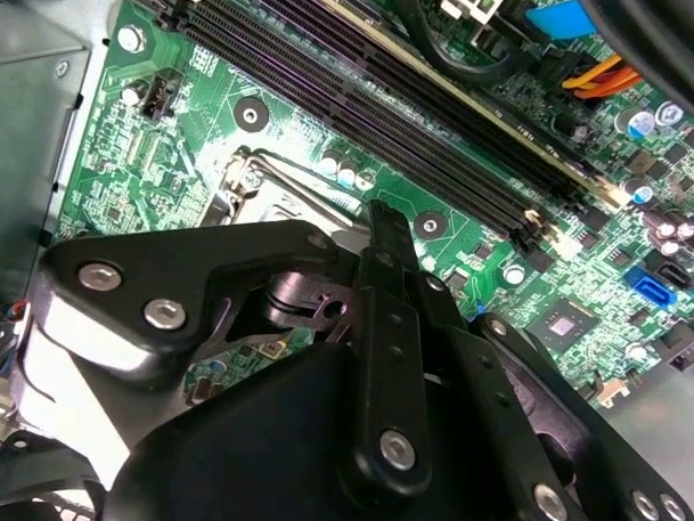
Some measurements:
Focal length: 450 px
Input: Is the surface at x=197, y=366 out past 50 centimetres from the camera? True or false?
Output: false
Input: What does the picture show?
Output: A black robot gripper is held over a green computer motherboard with memory slots, a metal socket frame and various connectors.
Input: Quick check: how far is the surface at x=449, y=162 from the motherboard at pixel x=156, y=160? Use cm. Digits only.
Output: 10.5
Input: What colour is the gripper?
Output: Black
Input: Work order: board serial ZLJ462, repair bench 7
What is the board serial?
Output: ZLJ462
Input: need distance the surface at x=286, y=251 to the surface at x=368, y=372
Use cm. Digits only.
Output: 3.9
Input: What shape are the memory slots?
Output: They are long, narrow and straight.
